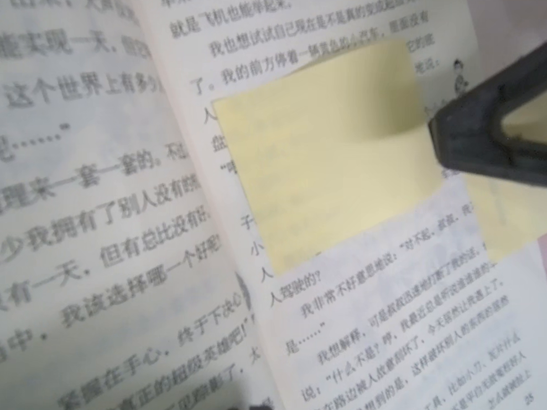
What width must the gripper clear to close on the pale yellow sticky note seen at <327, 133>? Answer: Close to 5.2 centimeters.
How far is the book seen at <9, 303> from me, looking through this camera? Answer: Depth: 7.1 centimeters.
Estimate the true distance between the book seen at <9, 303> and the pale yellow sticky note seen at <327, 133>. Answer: About 9.1 centimeters apart.
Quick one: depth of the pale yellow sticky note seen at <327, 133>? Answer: Roughly 11.4 centimeters.
